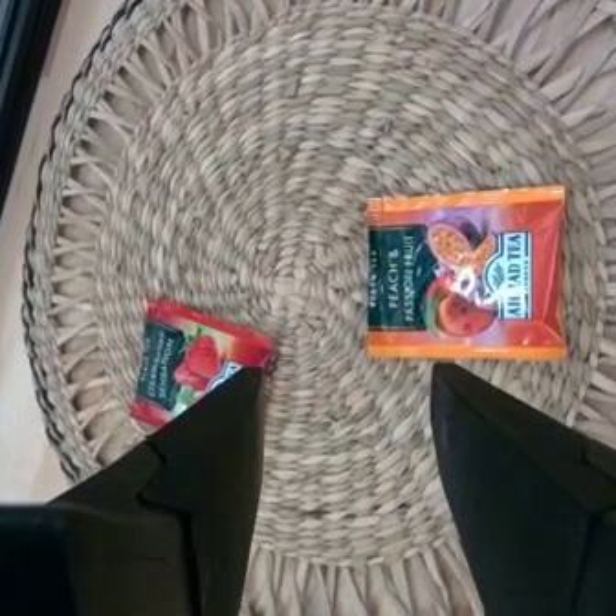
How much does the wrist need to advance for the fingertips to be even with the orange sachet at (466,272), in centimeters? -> 12.2 centimeters ahead.
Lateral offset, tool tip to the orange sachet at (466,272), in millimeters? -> Something like 55 millimeters right.
